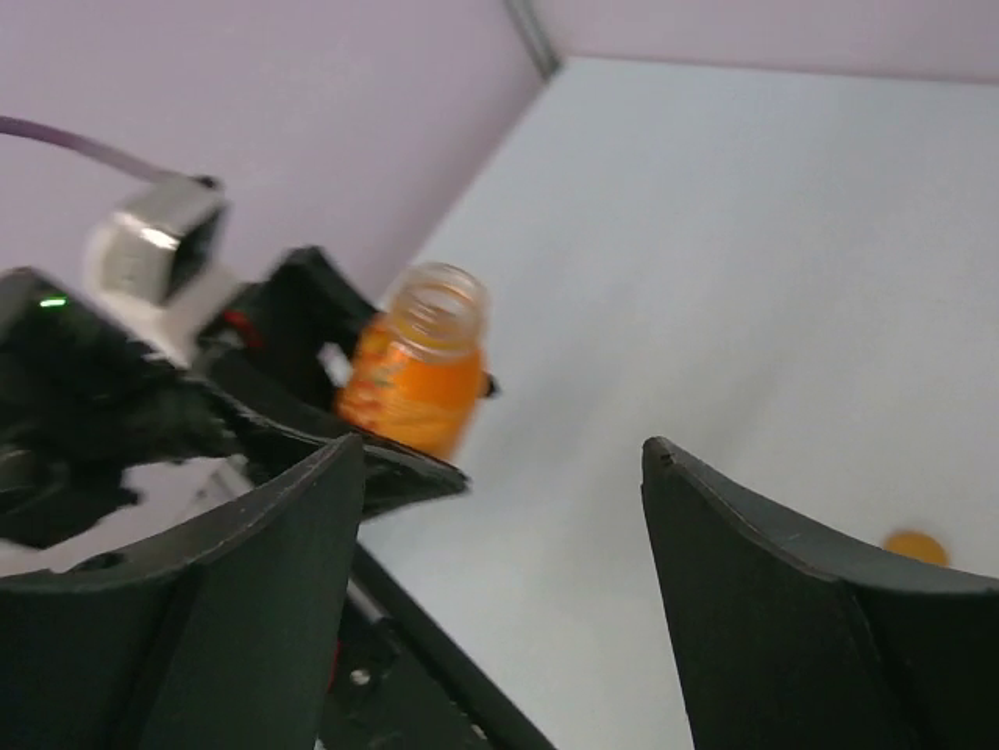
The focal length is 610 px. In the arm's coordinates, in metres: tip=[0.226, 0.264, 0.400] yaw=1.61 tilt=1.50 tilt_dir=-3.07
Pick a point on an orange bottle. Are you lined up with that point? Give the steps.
Orange bottle: at (414, 389)
Spot straight below the gripper: (758, 671)
Offset right in the image ≈ -0.072 m
Offset up in the image ≈ 0.072 m
Image right, in the arm's axes = (cos(yaw), sin(yaw)) = (cos(1.61), sin(1.61)) = (-0.039, 0.999)
Image up, in the arm's axes = (-sin(yaw), cos(yaw)) = (-0.999, -0.039)
Move = offset right × image right + offset up × image up = -0.072 × (-0.039, 0.999) + 0.072 × (-0.999, -0.039) = (-0.069, -0.075) m
Goal = tip + move = (0.226, 0.264) + (-0.069, -0.075) = (0.157, 0.189) m
Length of the move = √((-0.069)² + (-0.075)²) = 0.102 m
Lined up (within 0.02 m)? 0.102 ≥ 0.02, so no
